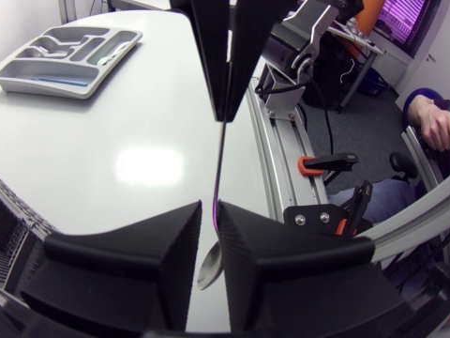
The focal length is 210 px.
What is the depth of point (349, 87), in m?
1.631
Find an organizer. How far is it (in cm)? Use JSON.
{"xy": [61, 65], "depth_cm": 36.6}
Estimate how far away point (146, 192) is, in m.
0.276
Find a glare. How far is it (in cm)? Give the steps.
Pixel: (148, 164)
Opposite edges: (115, 166), (183, 166)
Size in the image = 183 − 115 = 68 px
Actual size ≈ 10.1 cm
Depth = focal length × actual size / size in the image = 210 × 10.1 / 68 = 31.2 cm
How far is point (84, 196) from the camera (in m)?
0.256
